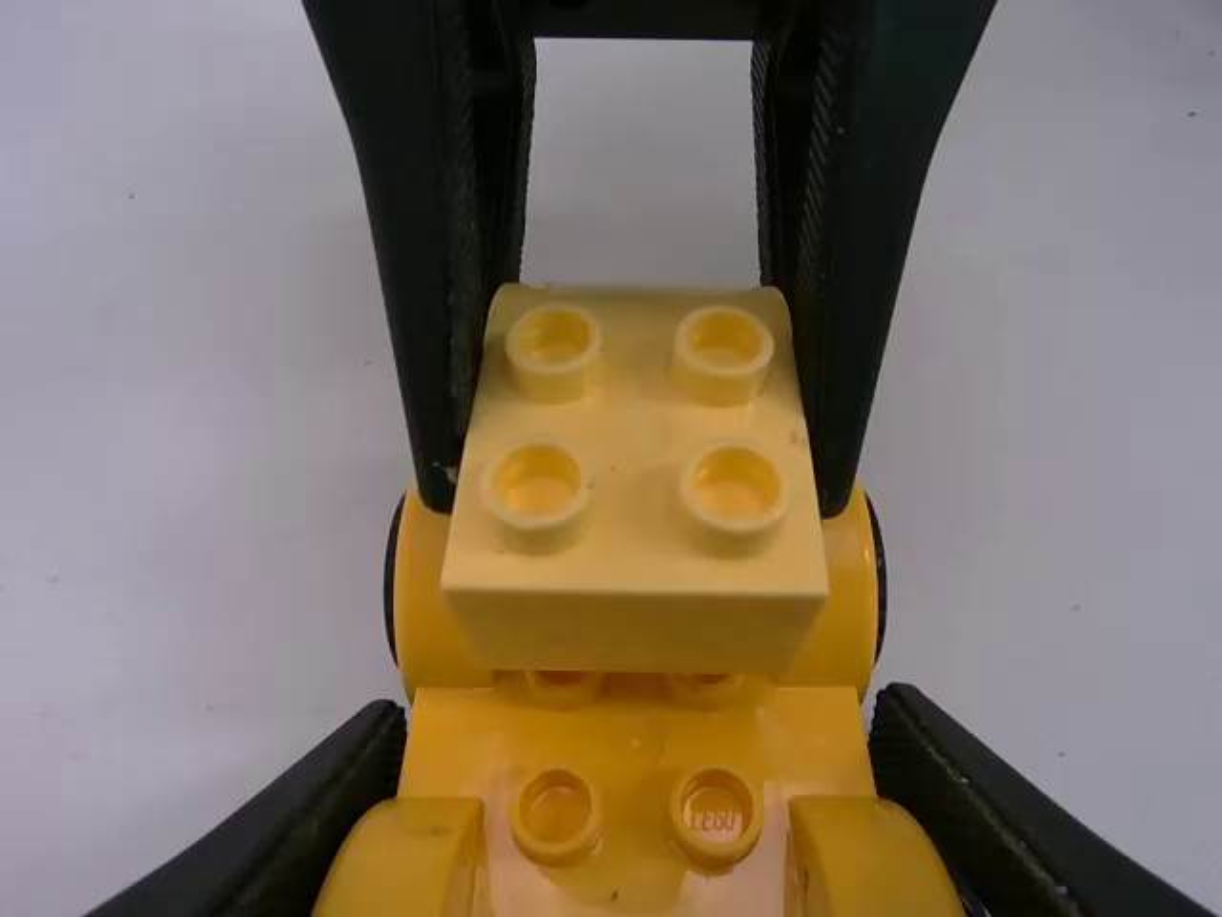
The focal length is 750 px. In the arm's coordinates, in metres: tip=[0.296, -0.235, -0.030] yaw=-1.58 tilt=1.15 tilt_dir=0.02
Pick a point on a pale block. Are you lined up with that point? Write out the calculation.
Pale block: at (636, 449)
Spot straight below the gripper: (631, 736)
Offset right in the image ≈ 0.003 m
Offset up in the image ≈ 0.012 m
Image right, in the arm's axes = (cos(yaw), sin(yaw)) = (cos(-1.58), sin(-1.58)) = (-0.009, -1.000)
Image up, in the arm's axes = (-sin(yaw), cos(yaw)) = (1.000, -0.009)
Move = offset right * image right + offset up * image up = 0.003 * (-0.009, -1.000) + 0.012 * (1.000, -0.009) = (0.012, -0.003) m
Target = tip + move = (0.296, -0.235) + (0.012, -0.003) = (0.308, -0.238) m
Length of the move = sqrt(0.012^2 + (-0.003)^2) = 0.012 m
Lined up (within 0.02 m)? 0.012 < 0.02, so yes
